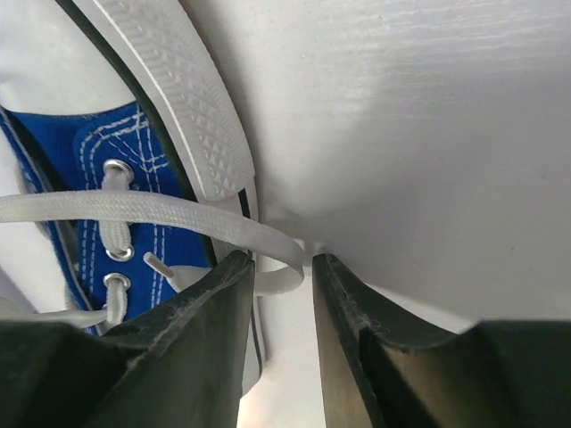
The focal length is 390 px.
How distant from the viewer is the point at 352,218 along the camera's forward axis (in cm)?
13.0

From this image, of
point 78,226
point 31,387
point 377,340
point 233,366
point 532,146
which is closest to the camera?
point 31,387

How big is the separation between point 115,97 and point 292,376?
185 mm

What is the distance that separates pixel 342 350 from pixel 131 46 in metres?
0.092

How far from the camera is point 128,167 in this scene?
119 mm

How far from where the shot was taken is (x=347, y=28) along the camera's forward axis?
96 millimetres

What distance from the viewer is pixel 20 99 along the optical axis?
119 millimetres

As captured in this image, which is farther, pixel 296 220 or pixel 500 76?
pixel 296 220

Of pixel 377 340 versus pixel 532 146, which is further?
pixel 532 146

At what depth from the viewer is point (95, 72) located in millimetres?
103

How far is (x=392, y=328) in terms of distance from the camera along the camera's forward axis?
77 mm

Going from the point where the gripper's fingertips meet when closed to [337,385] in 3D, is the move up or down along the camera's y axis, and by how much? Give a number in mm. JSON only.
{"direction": "down", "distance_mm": 26}

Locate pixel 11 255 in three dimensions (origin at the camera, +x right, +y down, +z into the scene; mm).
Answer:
(-352, 53, 492)

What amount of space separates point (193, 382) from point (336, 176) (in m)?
0.078

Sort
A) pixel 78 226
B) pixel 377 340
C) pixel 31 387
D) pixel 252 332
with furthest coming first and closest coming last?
pixel 252 332 → pixel 78 226 → pixel 377 340 → pixel 31 387

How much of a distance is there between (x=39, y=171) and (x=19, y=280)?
0.547m

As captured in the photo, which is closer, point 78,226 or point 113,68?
point 113,68

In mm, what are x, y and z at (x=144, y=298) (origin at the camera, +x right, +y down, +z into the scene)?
(-56, 34, 154)

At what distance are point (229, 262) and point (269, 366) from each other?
13.1cm

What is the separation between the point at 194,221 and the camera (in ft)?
0.405

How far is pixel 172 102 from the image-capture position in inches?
4.22

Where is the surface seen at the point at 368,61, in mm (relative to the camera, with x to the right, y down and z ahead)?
(21, -39, 98)

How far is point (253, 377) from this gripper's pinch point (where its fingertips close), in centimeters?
10.3

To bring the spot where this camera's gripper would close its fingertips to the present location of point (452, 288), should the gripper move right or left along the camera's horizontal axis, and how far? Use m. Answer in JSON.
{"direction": "right", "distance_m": 0.055}

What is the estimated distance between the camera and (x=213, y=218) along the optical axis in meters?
0.126

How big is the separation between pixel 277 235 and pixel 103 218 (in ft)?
0.188

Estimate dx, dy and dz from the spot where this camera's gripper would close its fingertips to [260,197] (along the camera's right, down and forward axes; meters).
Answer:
(-0.008, -0.024, 0.001)
